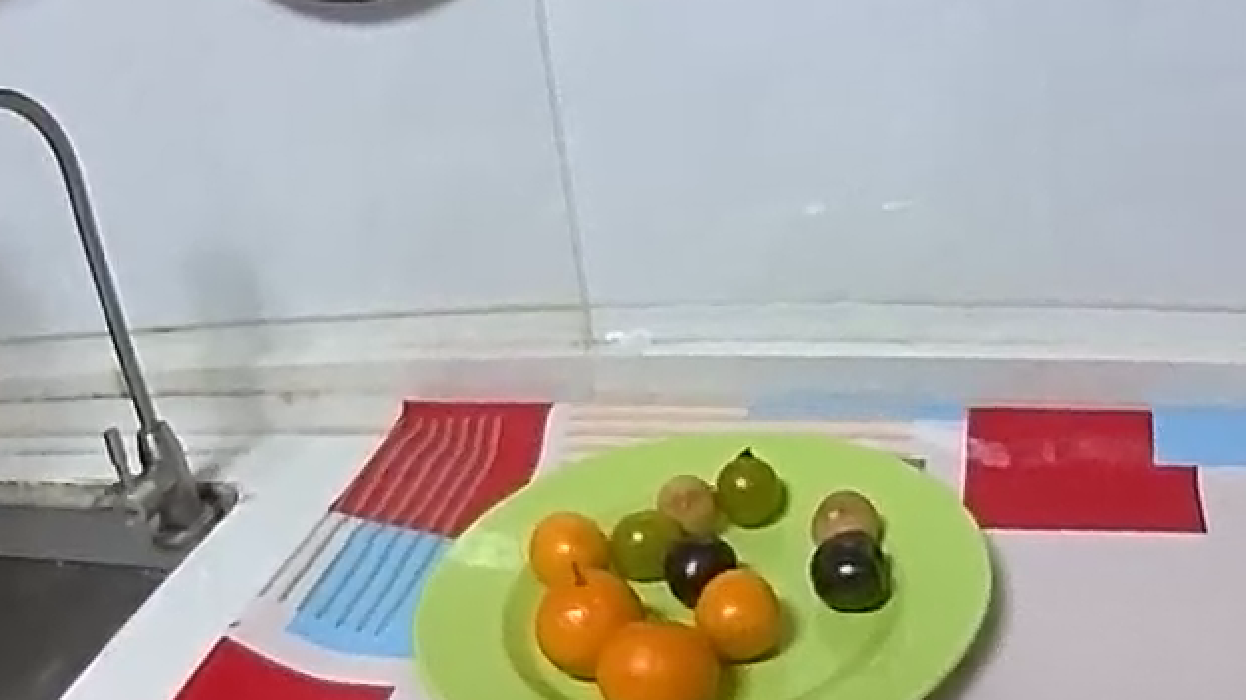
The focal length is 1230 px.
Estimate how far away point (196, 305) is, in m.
0.635
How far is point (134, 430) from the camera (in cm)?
66.8
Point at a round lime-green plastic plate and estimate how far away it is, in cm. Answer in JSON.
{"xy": [846, 683], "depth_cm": 41.3}
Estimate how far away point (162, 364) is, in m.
0.649
